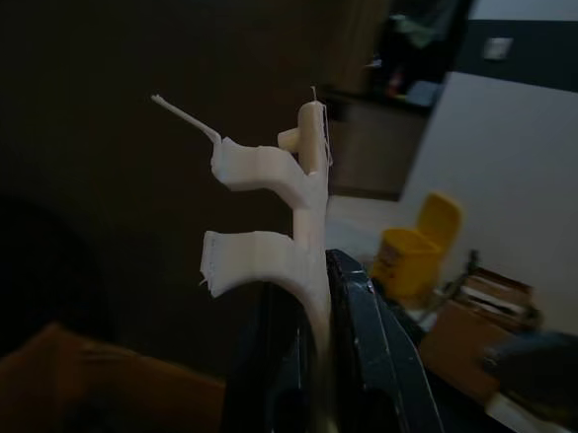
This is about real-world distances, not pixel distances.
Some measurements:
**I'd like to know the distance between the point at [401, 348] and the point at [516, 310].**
~128.1 cm

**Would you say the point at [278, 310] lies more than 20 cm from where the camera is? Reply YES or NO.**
NO

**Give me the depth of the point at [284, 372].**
~6.6 cm

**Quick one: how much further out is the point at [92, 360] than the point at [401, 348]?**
~38.8 cm

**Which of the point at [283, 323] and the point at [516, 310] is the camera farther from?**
The point at [516, 310]

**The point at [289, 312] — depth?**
~7.6 cm

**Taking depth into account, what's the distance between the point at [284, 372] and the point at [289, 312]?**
~1.2 cm

